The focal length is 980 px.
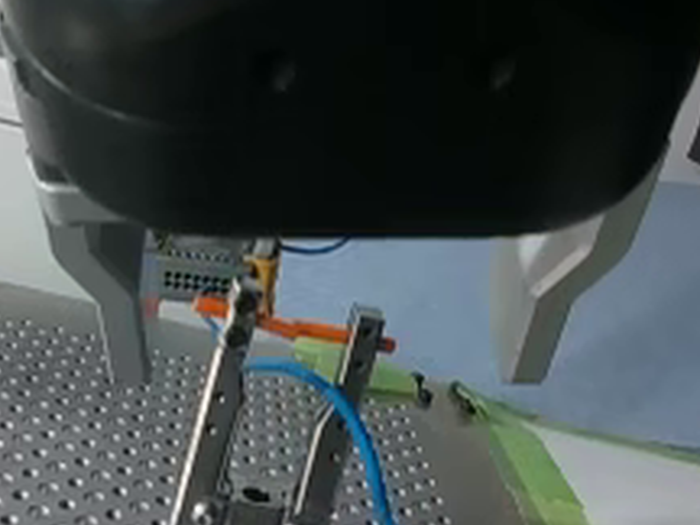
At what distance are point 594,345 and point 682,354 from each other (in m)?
0.071

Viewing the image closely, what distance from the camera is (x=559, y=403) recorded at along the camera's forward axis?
2.442 feet

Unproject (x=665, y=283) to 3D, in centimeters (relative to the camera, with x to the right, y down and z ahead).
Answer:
(28.0, 2.0, 91.4)

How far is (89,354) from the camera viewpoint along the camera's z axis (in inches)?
22.24

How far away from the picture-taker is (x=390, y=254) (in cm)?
87.4

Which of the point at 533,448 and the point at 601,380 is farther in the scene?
the point at 601,380

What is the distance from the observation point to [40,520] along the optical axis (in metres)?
0.388

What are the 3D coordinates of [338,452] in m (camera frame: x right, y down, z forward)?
(-0.002, 0.038, 0.196)

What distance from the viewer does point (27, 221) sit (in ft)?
3.529

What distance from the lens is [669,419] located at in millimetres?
752

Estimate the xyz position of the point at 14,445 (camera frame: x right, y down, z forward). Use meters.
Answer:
(-0.155, 0.084, 0.440)

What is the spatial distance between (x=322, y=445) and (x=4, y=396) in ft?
1.109

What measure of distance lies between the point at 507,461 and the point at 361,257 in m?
0.303

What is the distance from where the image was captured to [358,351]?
0.190 metres

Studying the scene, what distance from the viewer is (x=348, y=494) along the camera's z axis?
0.488m

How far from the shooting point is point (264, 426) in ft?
1.767

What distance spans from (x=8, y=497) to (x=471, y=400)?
0.352m

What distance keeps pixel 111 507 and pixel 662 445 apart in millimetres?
446

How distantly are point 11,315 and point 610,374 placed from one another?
456 mm
